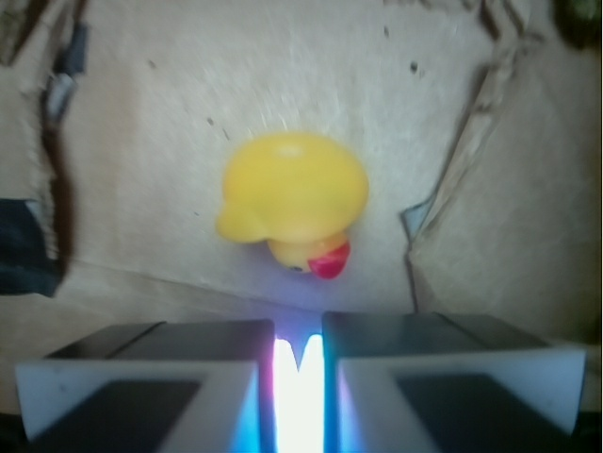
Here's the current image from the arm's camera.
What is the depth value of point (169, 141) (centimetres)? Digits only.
8.1

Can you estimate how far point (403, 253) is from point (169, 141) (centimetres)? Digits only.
6.9

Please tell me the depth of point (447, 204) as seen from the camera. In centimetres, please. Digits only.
8.0

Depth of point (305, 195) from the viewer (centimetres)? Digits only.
6.2

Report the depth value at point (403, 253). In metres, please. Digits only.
0.082

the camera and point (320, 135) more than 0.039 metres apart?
Yes.

